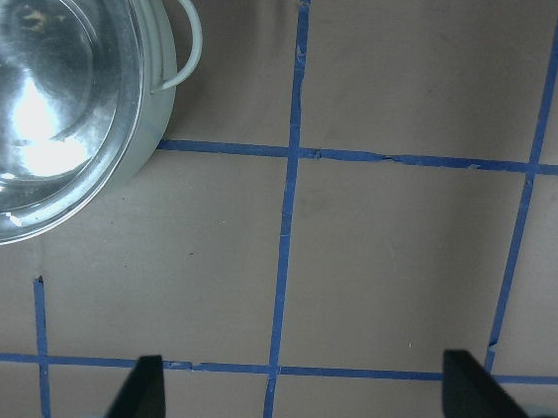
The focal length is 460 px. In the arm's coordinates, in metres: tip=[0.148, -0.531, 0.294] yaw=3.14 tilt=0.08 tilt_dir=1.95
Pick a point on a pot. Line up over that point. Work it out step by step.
Pot: at (64, 77)
Spot straight below the gripper: (269, 200)
Gap right in the picture ≈ -0.164 m
Gap up in the picture ≈ 0.117 m
Picture right, in the arm's axes = (cos(yaw), sin(yaw)) = (cos(3.14), sin(3.14)) = (-1.000, 0.002)
Picture up, in the arm's axes = (-sin(yaw), cos(yaw)) = (-0.002, -1.000)
Move = gap right × picture right + gap up × picture up = -0.164 × (-1.000, 0.002) + 0.117 × (-0.002, -1.000) = (0.164, -0.117) m
Target = tip + move = (0.148, -0.531) + (0.164, -0.117) = (0.312, -0.648) m
Distance to move = √(0.164² + (-0.117)²) = 0.201 m
Lined up before the move (within 0.02 m)? 0.201 ≥ 0.02, so no
